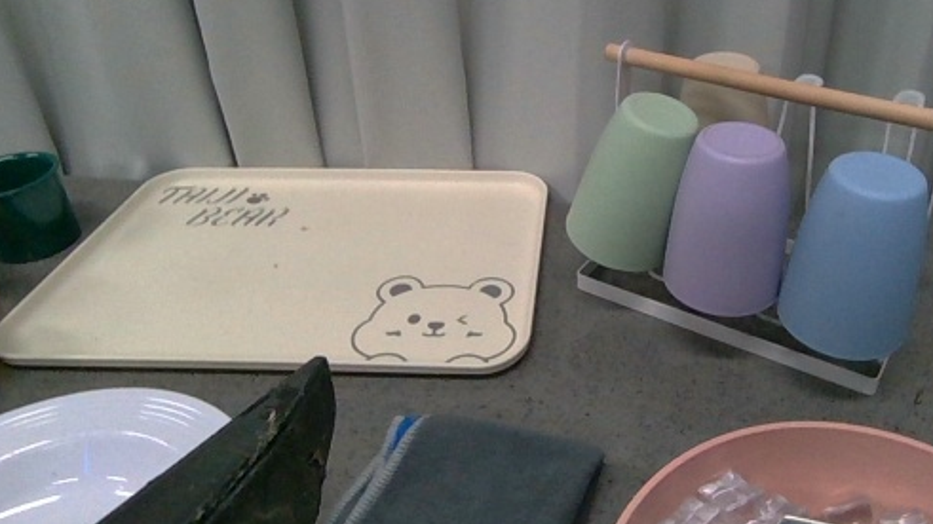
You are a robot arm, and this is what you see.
Give the sideways, vertical and forward/back distances from the fingertips to the plate at (54, 477).
A. right 293 mm; up 268 mm; forward 208 mm B. left 293 mm; down 268 mm; forward 208 mm C. left 293 mm; up 268 mm; forward 208 mm D. right 293 mm; down 268 mm; forward 208 mm
Answer: B
